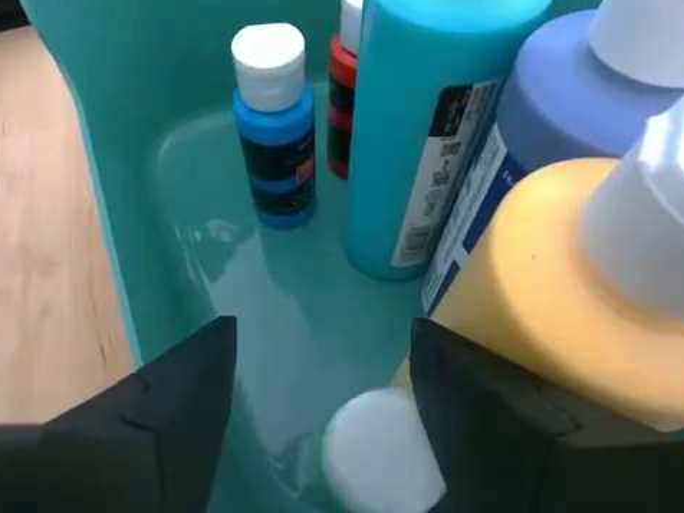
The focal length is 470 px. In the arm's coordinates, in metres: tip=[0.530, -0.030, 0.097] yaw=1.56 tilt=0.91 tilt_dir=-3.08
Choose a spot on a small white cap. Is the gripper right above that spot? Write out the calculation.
Small white cap: pixel (377, 449)
Going straight down, the gripper lands at: (333, 426)
Error right in the picture ~ 0.009 m
Error up in the picture ~ -0.025 m
Picture right, in the arm's axes = (cos(yaw), sin(yaw)) = (cos(1.56), sin(1.56)) = (0.011, 1.000)
Picture up, in the arm's axes = (-sin(yaw), cos(yaw)) = (-1.000, 0.011)
Move = error right * picture right + error up * picture up = 0.009 * (0.011, 1.000) + (-0.025) * (-1.000, 0.011) = (0.025, 0.009) m
Target = tip + move = (0.530, -0.030) + (0.025, 0.009) = (0.555, -0.021) m
Distance to move = sqrt(0.025**2 + 0.009**2) = 0.027 m
Lined up (within 0.02 m)? 0.027 >= 0.02, so no
